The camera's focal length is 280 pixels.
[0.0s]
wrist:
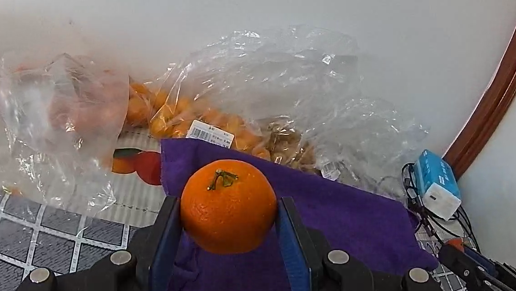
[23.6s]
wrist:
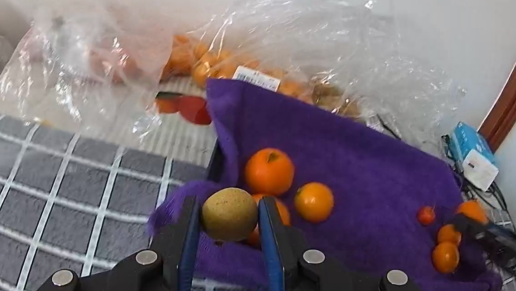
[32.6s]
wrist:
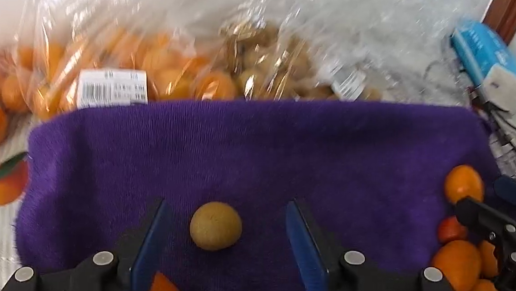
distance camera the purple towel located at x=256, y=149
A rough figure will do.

Roughly 7 in.

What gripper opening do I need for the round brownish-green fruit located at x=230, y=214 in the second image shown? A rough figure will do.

About 1 in.

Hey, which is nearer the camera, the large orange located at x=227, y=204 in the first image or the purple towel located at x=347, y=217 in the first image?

The large orange sits closer.

